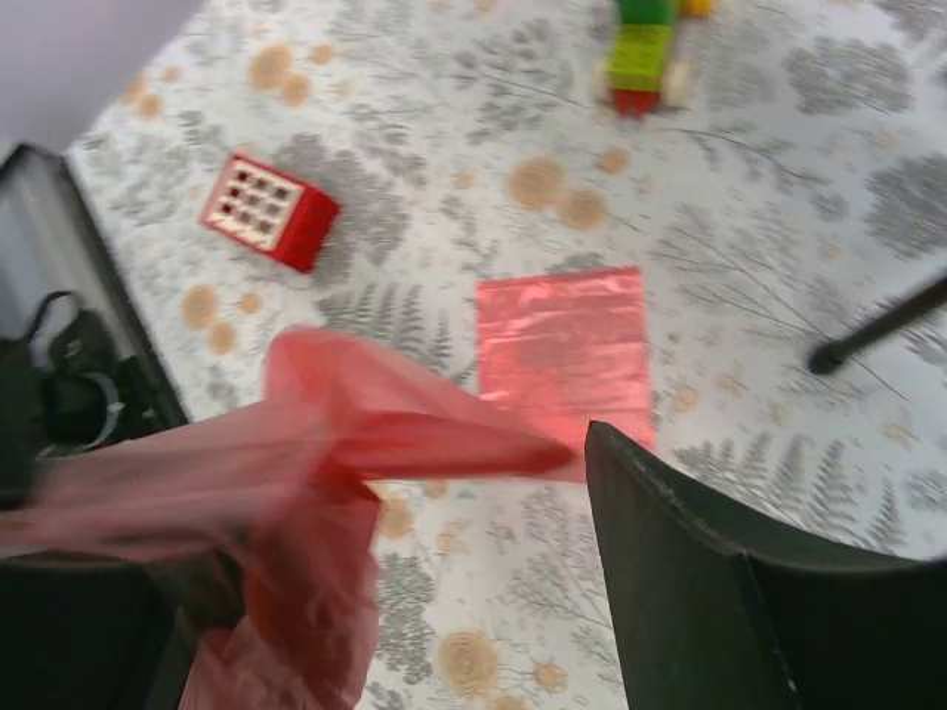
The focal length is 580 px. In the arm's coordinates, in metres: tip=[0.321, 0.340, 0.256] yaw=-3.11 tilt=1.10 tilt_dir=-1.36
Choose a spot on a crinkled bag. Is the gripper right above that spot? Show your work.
Crinkled bag: pixel (247, 509)
Spot straight below the gripper: (597, 461)
Error right in the image ≈ -0.012 m
Error up in the image ≈ -0.016 m
Image right, in the arm's axes = (cos(yaw), sin(yaw)) = (cos(-3.11), sin(-3.11)) = (-1.000, -0.032)
Image up, in the arm's axes = (-sin(yaw), cos(yaw)) = (0.032, -1.000)
Move = error right · image right + error up · image up = -0.012 · (-1.000, -0.032) + (-0.016) · (0.032, -1.000) = (0.011, 0.016) m
Goal = tip + move = (0.321, 0.340) + (0.011, 0.016) = (0.332, 0.356) m
Distance to move = √(0.011² + 0.016²) = 0.019 m
Lined up (within 0.02 m)? 0.019 < 0.02, so yes
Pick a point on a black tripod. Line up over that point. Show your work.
Black tripod: pixel (830, 355)
Spot straight below the gripper: (597, 461)
Error right in the image ≈ 0.130 m
Error up in the image ≈ 0.055 m
Image right, in the arm's axes = (cos(yaw), sin(yaw)) = (cos(-3.11), sin(-3.11)) = (-1.000, -0.032)
Image up, in the arm's axes = (-sin(yaw), cos(yaw)) = (0.032, -1.000)
Move = error right · image right + error up · image up = 0.130 · (-1.000, -0.032) + 0.055 · (0.032, -1.000) = (-0.128, -0.059) m
Goal = tip + move = (0.321, 0.340) + (-0.128, -0.059) = (0.193, 0.281) m
Distance to move = √((-0.128)² + (-0.059)²) = 0.141 m
Lined up already (within 0.02 m)? 0.141 ≥ 0.02, so no
